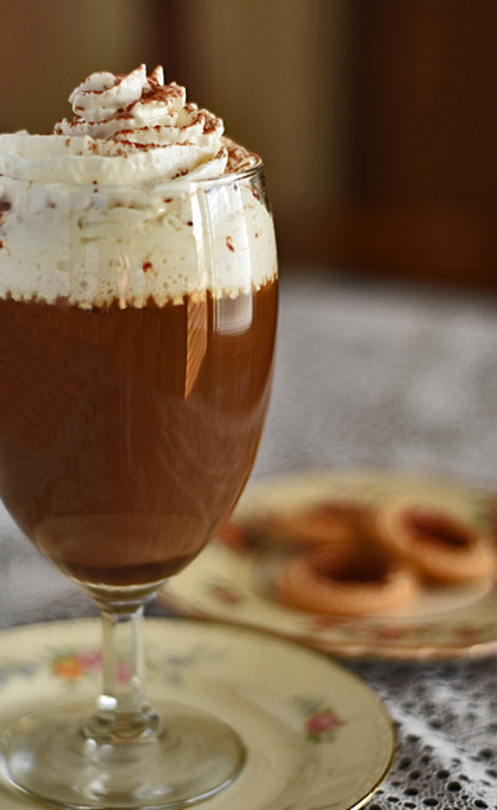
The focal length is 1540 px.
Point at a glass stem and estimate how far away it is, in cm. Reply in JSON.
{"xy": [122, 683], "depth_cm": 43.0}
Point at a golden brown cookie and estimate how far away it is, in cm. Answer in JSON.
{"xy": [344, 583], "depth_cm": 49.7}
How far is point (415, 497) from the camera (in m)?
0.558
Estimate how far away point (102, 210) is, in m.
0.376
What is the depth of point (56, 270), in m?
0.379
